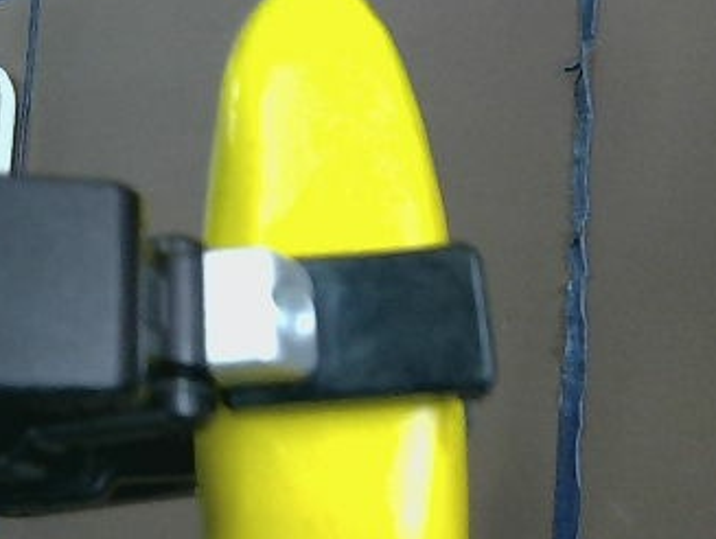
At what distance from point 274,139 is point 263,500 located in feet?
0.159

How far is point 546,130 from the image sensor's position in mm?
378

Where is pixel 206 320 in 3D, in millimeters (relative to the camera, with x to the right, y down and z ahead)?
(-19, 6, 125)

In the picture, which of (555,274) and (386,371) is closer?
(386,371)

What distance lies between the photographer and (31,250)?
0.111 m

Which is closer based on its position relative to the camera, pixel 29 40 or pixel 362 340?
pixel 362 340

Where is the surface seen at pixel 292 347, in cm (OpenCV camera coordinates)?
(-0.8, 1.0, 12.6)

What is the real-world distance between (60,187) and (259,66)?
0.128 ft

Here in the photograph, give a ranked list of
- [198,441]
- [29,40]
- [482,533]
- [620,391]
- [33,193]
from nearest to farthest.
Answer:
[33,193] < [198,441] < [620,391] < [482,533] < [29,40]

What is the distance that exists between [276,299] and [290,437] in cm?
1.8

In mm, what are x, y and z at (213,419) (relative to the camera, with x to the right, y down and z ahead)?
(-19, 19, 131)

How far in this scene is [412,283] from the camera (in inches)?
5.24

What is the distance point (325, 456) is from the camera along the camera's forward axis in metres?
0.130

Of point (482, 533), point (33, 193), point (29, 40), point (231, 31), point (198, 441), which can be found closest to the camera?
point (33, 193)

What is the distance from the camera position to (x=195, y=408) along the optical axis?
0.409 ft

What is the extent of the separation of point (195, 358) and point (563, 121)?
275mm

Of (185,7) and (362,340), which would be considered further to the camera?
(185,7)

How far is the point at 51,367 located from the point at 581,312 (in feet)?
0.918

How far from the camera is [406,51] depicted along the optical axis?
0.426 meters

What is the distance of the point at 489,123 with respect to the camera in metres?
0.396

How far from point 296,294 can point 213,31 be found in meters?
0.409

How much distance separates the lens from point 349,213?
13.8 centimetres

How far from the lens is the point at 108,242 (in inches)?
4.51
